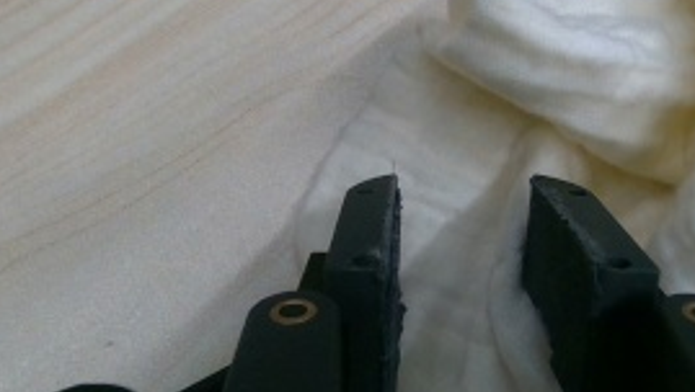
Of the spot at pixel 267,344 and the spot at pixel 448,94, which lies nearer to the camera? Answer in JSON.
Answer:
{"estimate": "spot at pixel 267,344"}
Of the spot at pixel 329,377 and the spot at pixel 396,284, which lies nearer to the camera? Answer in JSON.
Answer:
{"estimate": "spot at pixel 329,377"}
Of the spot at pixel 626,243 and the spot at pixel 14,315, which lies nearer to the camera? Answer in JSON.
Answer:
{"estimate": "spot at pixel 626,243"}
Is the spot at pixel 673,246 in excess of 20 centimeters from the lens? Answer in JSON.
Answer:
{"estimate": false}
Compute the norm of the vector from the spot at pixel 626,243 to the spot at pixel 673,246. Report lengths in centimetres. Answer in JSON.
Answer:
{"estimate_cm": 2.7}
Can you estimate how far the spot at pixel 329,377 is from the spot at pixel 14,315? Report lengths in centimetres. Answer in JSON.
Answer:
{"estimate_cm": 8.0}
